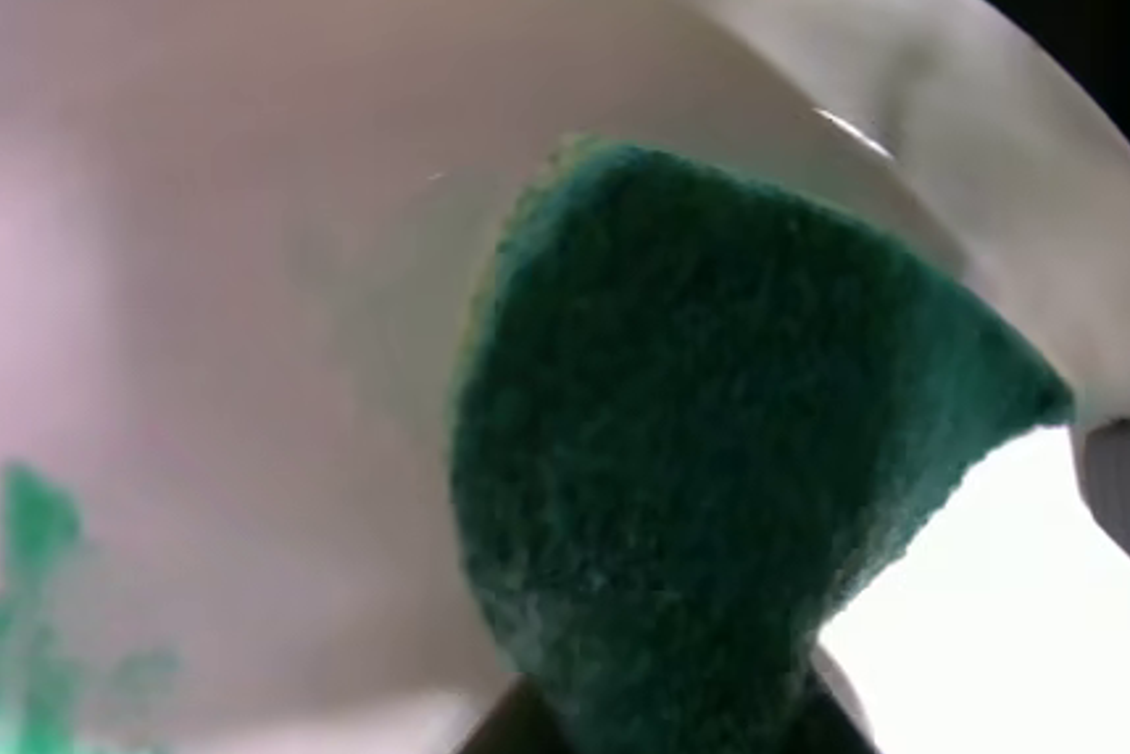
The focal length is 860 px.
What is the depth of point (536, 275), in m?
0.073
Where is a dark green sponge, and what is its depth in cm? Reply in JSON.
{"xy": [744, 388], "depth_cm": 7.5}
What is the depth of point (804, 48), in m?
0.090
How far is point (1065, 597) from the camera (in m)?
0.114
